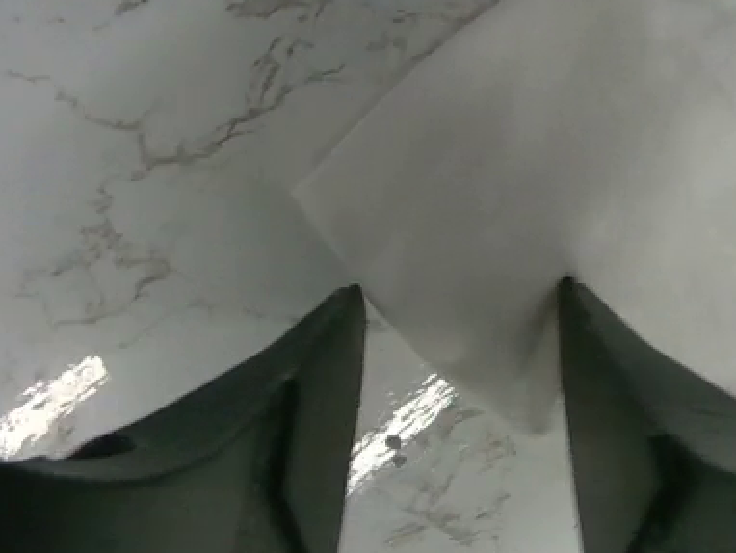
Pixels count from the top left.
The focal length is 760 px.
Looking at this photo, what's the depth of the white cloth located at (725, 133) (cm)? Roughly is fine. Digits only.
16

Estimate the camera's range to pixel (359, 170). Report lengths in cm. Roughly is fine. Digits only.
15

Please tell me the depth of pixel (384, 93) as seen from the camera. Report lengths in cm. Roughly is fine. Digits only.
14

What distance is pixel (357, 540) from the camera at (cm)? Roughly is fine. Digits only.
18

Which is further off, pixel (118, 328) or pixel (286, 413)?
pixel (118, 328)

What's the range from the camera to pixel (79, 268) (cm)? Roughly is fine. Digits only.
14

